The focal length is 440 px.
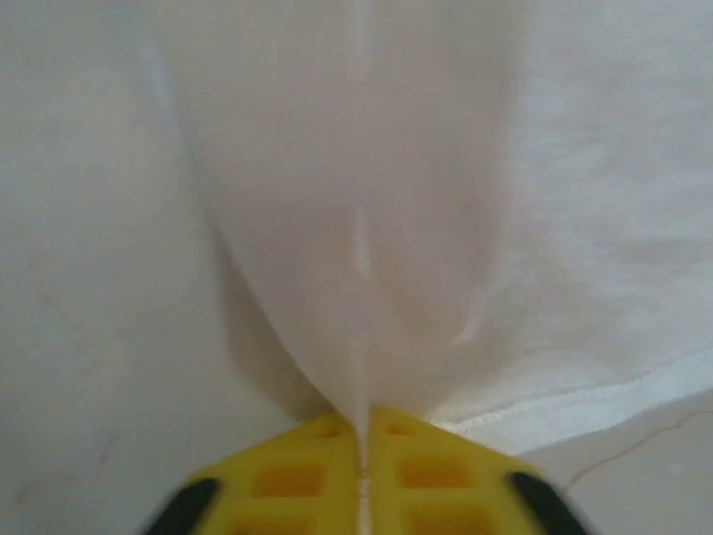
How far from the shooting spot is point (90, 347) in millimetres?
79

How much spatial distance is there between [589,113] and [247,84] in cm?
7.1

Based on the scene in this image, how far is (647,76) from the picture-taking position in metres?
0.094

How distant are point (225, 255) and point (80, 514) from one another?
0.058 m

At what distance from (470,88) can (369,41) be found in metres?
0.023

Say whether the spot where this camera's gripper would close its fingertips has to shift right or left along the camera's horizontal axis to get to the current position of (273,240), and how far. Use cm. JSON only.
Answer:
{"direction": "left", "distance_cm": 1.8}

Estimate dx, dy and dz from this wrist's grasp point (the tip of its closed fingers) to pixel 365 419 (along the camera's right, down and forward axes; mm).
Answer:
(0, -6, -10)

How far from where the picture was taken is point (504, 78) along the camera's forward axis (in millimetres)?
89

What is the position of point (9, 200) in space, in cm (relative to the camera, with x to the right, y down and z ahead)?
(-5.8, -1.1, 7.3)

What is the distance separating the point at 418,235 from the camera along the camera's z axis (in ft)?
0.307

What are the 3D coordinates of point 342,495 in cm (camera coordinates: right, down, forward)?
(-0.2, 3.1, 6.0)

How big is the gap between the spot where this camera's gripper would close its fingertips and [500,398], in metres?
0.033

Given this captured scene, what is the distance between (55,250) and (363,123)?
6.1 centimetres

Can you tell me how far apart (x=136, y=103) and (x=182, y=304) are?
36 millimetres

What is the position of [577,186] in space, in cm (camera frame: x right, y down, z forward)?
(4.9, -1.8, 9.7)

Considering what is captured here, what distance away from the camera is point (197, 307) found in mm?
82

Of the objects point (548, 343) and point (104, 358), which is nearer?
point (104, 358)

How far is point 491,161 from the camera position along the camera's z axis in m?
0.094

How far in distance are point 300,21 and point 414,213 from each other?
1.67 inches

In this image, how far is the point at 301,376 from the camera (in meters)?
0.090

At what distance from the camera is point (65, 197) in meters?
0.074

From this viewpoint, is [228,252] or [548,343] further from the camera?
[548,343]

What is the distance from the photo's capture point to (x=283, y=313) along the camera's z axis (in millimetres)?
88
